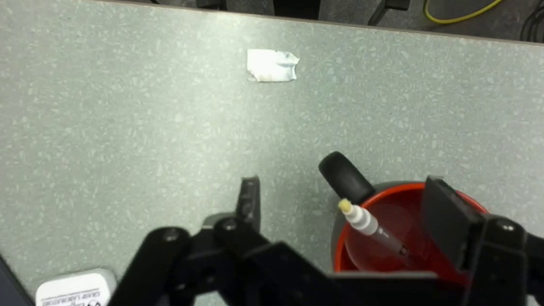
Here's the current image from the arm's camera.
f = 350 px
The camera is separated from point (300, 240) by 26.8 centimetres.
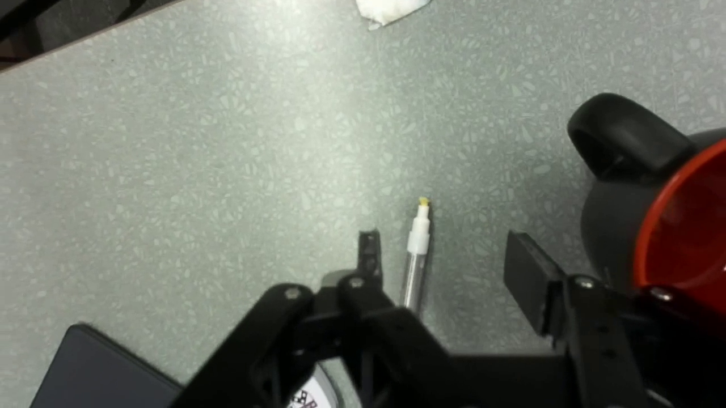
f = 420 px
The camera is separated from point (406, 353) by 8.7 centimetres.
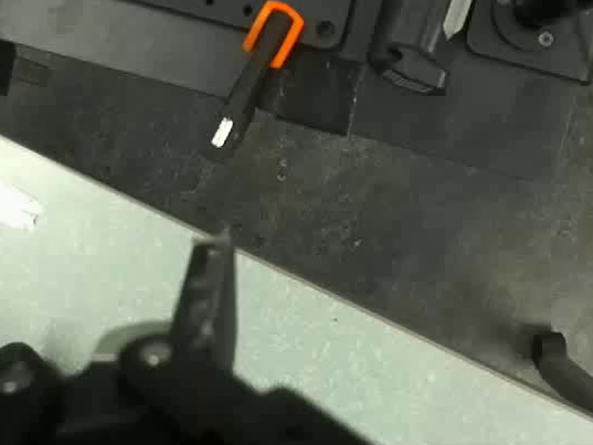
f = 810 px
The camera is separated from point (334, 299) by 54.6 centimetres.
